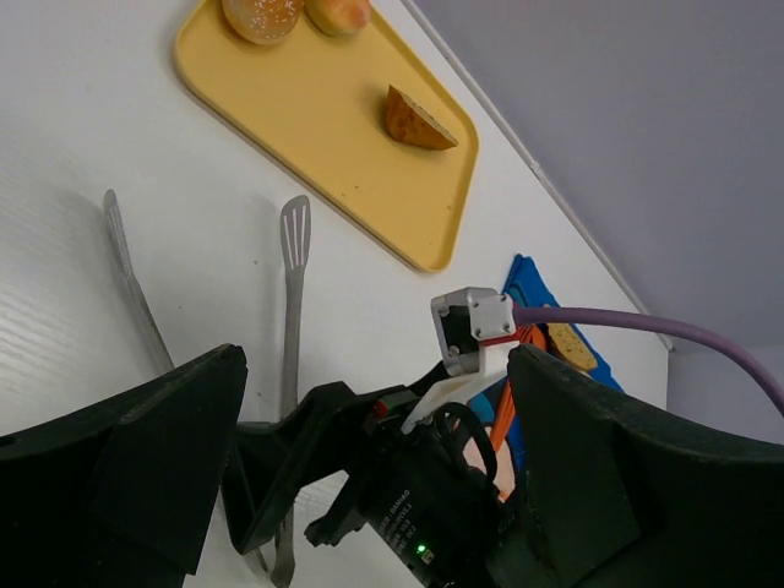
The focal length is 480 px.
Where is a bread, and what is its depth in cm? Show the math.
Position in the image: (260, 21)
Opposite edges: (229, 22), (295, 22)
Apparent size = 295 - 229 = 66 px
Actual size ≈ 5.2 cm
Distance from the camera = focal length · actual size / apparent size = 480 · 5.2 / 66 = 37.8 cm
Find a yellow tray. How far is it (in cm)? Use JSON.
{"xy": [306, 97], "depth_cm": 41.3}
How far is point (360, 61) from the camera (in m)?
0.468
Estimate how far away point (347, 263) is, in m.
0.415
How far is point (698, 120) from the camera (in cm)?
56.8
